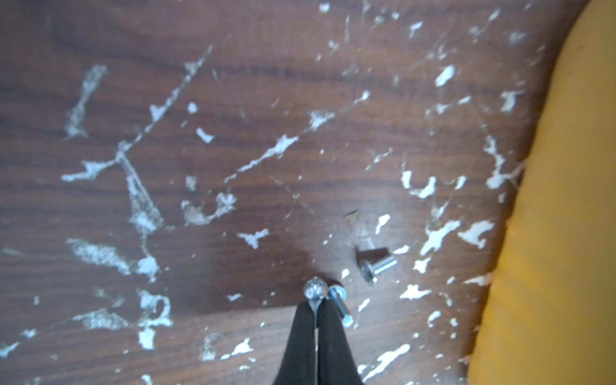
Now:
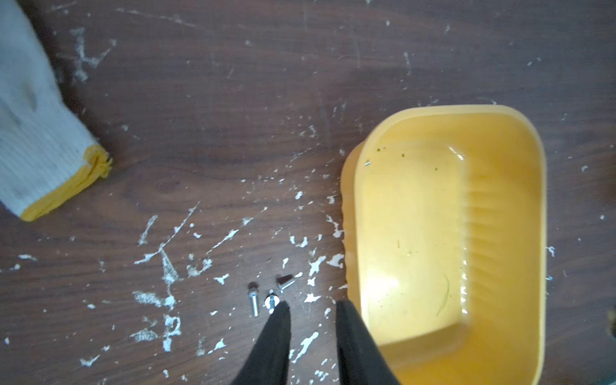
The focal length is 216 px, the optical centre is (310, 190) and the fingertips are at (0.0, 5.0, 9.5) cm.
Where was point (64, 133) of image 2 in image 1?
out of view
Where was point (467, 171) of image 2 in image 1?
out of view
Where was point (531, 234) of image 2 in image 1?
out of view
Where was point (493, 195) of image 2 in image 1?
out of view
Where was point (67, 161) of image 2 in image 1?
out of view
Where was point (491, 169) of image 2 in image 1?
out of view
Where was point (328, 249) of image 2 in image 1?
[469, 210]
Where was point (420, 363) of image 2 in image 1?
out of view
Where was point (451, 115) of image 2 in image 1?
out of view
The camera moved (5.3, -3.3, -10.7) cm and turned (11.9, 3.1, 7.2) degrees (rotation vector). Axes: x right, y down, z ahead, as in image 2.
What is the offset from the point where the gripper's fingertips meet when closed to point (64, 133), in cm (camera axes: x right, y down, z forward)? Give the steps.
Match in image 1: out of view, so can't triangulate
Estimated depth ~ 15.2 cm
Right of the camera ~ -17.4 cm
Down from the camera ~ -3.8 cm
From the fingertips = (right, down, depth) - fingertips = (-17.4, -3.8, 15.2) - (0.0, 5.0, 9.5) = (-17.4, -8.8, 5.7) cm
Is that point where the fingertips would close? no
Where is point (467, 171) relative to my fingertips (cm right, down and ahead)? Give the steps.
Match in image 1: out of view, so can't triangulate
Estimated depth ~ 22.6 cm
Right of the camera = (x - centre x) * depth / focal length = (467 - 310) * 22.6 / 216 = 16.4 cm
Down from the camera = (y - centre y) * depth / focal length = (171 - 190) * 22.6 / 216 = -2.0 cm
From the fingertips = (right, down, depth) - fingertips = (16.4, -2.0, 22.6) - (0.0, 5.0, 9.5) = (16.4, -7.0, 13.1) cm
Is that point where the fingertips would close? no
